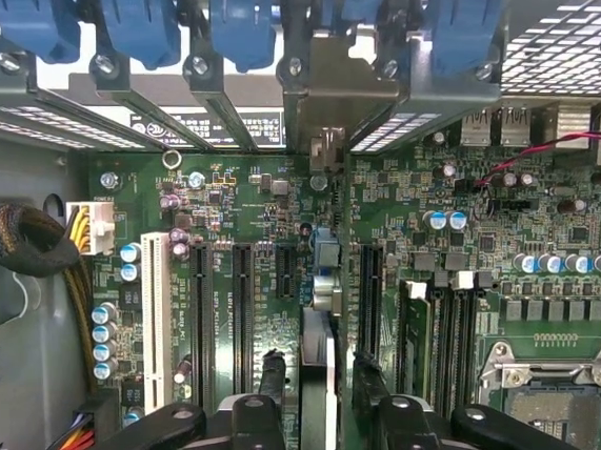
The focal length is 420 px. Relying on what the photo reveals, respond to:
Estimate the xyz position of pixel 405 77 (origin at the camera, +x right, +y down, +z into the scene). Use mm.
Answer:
(23, -32, 91)

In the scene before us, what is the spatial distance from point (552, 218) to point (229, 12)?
190 mm

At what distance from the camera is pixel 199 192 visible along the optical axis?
199 millimetres

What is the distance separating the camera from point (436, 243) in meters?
0.203

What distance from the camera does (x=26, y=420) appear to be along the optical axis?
161mm

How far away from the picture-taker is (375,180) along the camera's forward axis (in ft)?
0.659

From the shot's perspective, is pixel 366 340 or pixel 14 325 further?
pixel 366 340

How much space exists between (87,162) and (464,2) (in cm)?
17.8

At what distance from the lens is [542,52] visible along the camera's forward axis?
0.120 m

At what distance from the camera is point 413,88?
0.091 m

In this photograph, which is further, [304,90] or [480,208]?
[480,208]

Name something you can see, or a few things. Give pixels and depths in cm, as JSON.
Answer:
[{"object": "motherboard", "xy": [275, 207], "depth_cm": 20.0}, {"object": "gpu", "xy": [316, 392], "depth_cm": 12.9}]

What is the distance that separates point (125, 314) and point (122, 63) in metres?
0.144

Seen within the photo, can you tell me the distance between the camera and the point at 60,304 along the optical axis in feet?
0.610

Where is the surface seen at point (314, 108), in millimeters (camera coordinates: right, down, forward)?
(3, -29, 103)

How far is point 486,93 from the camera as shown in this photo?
0.091 meters

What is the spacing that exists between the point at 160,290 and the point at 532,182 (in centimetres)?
18.4

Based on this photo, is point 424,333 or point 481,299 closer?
point 424,333
